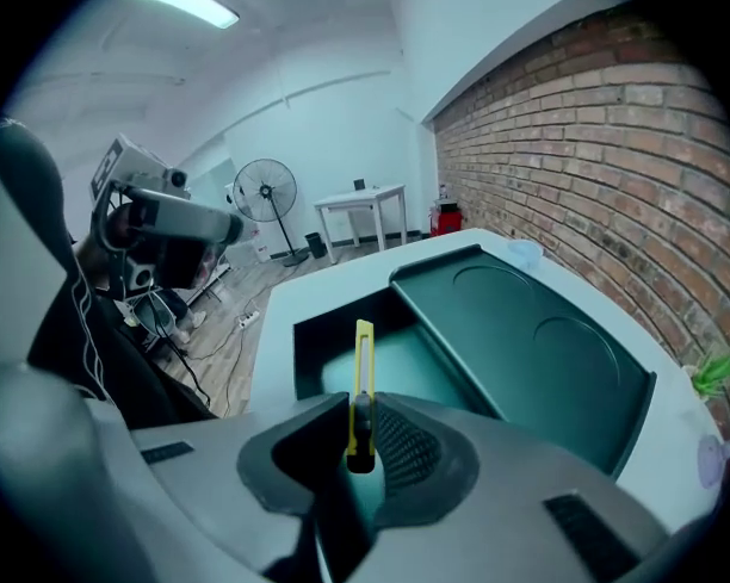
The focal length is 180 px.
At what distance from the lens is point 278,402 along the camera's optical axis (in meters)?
0.172

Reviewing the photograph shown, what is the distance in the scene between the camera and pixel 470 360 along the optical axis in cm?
10.6

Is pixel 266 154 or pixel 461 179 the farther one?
pixel 266 154

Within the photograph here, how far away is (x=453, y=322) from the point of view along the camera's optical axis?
13.5 centimetres

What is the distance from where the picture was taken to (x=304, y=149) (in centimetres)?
181.3

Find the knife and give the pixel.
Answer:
(362,370)

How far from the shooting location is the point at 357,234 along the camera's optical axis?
2.421m

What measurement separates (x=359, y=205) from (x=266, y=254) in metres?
1.967

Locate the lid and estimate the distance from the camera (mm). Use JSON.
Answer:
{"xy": [521, 335], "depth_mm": 107}

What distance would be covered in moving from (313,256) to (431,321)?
2.520 m

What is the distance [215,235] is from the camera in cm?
10.7

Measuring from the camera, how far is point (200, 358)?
1.238 m

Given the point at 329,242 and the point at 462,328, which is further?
the point at 329,242

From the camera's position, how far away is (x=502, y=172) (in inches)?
27.89

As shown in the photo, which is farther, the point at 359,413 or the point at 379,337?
the point at 379,337

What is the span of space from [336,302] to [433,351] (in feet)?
0.592

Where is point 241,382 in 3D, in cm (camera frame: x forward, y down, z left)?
(101.9, 62.0, 85.5)

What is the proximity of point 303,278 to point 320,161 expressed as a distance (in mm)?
2191

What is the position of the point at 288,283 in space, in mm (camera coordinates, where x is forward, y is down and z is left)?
(403, -20, 180)
